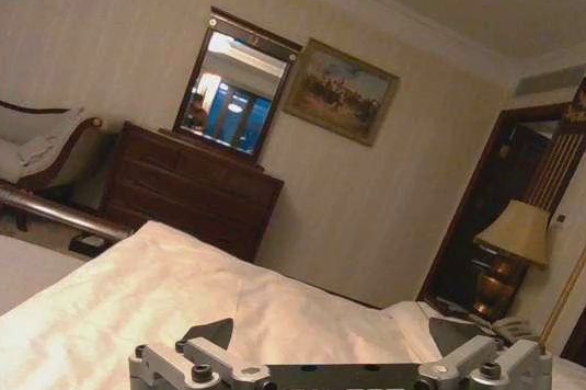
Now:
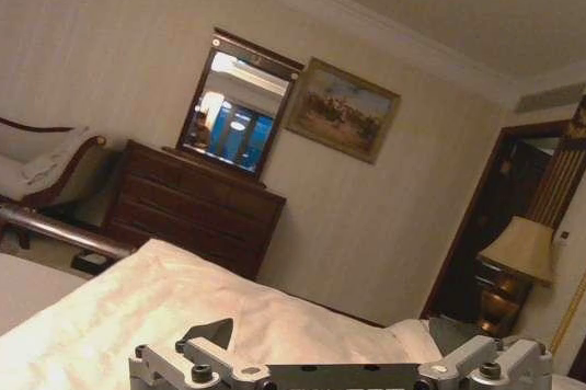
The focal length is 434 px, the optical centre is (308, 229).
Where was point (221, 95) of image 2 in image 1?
[218, 77]
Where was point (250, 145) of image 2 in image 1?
[247, 127]
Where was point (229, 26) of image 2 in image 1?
[226, 6]
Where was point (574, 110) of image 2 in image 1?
[574, 92]
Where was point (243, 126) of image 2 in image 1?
[241, 108]
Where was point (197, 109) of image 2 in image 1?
[194, 90]
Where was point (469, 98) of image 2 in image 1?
[468, 80]
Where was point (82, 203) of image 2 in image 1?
[79, 185]
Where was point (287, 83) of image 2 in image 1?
[285, 65]
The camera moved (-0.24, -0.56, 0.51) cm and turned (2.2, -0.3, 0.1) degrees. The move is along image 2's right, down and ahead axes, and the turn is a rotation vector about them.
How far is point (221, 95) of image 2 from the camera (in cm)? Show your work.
In image 1: (218, 77)
Lens distortion: small
Corrected for the turn = (218, 77) rotated by (-2.2, 0.3, -0.1) degrees = (221, 96)
Disparity in y = 96 - 95 = 1 px, too small to triangulate
Depth by eye ~ 329.4 cm
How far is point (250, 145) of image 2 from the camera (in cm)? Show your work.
In image 1: (247, 127)
Lens distortion: small
Corrected for the turn = (247, 127) rotated by (-2.2, 0.3, -0.1) degrees = (250, 145)
Disparity in x = 250 - 250 = 0 px, too small to triangulate
Depth by eye ~ 339.1 cm
